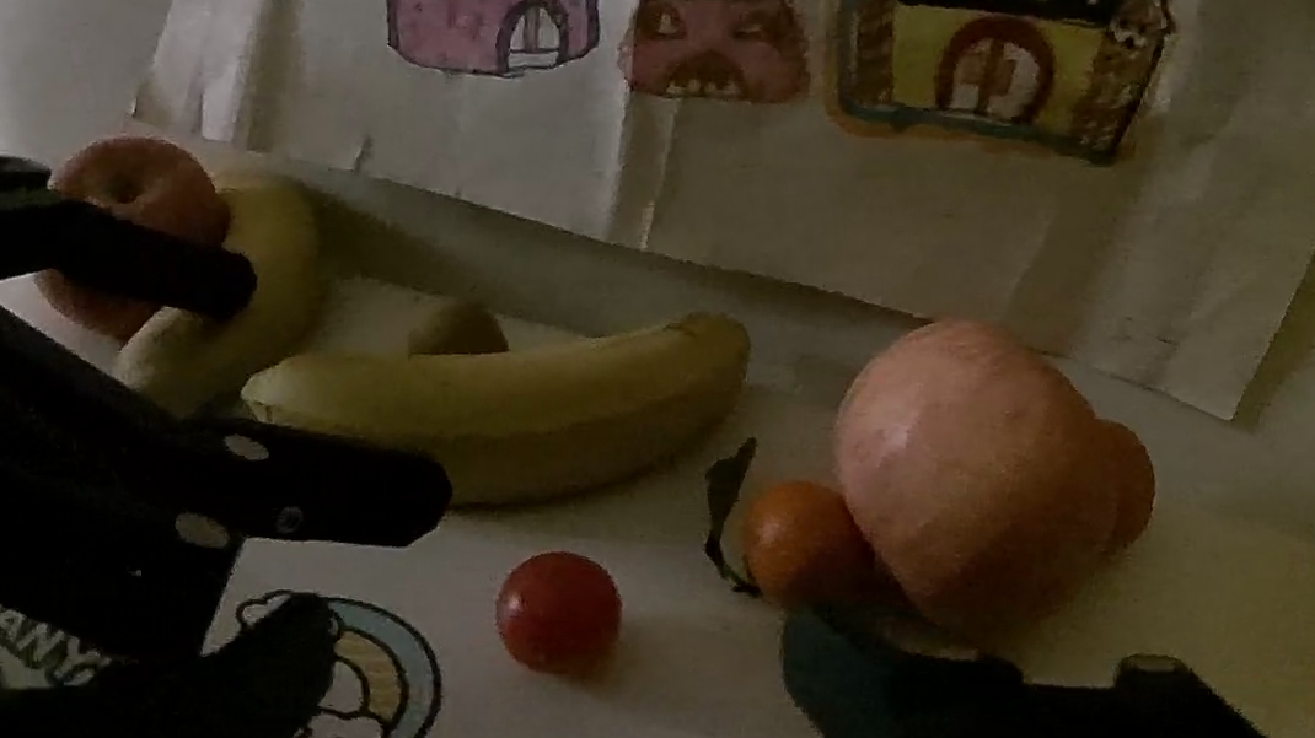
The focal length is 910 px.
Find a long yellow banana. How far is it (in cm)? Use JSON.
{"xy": [513, 402], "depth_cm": 21.1}
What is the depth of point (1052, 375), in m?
0.163
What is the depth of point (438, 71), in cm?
25.9
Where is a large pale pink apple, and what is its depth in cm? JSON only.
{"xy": [966, 477], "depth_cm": 15.8}
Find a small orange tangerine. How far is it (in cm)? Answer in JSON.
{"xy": [800, 538], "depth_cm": 18.1}
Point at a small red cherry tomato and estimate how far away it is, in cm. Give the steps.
Pixel: (559, 610)
Edges: (495, 602), (621, 625)
Apparent span = sqrt((621 - 495)^2 + (625 - 602)^2) = 128 px
Actual span ≈ 2.5 cm
Depth = focal length * actual span / apparent span = 910 * 2.5 / 128 = 17.8 cm
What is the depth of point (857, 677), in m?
0.095
